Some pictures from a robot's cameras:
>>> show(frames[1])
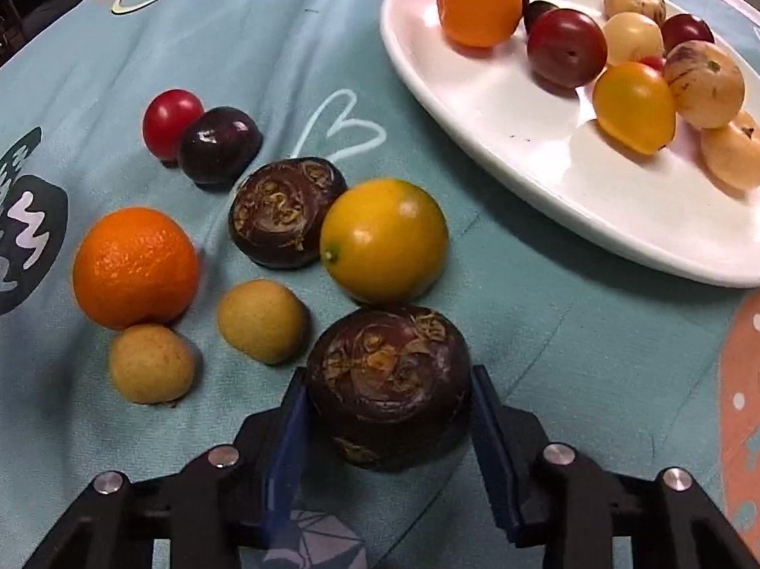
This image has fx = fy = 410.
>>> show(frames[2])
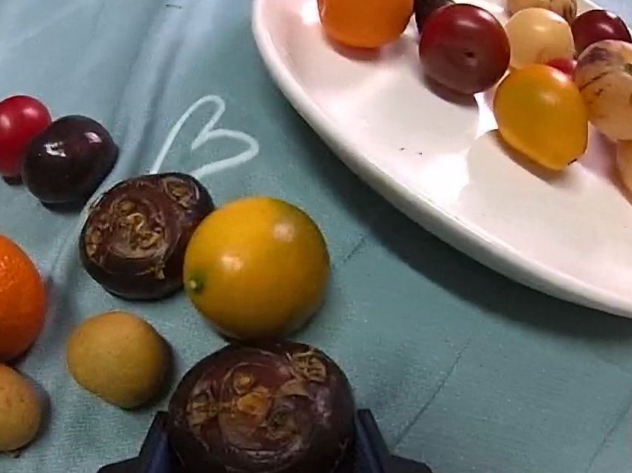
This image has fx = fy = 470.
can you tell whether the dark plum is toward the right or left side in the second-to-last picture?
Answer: left
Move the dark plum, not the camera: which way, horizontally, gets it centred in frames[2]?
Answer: right
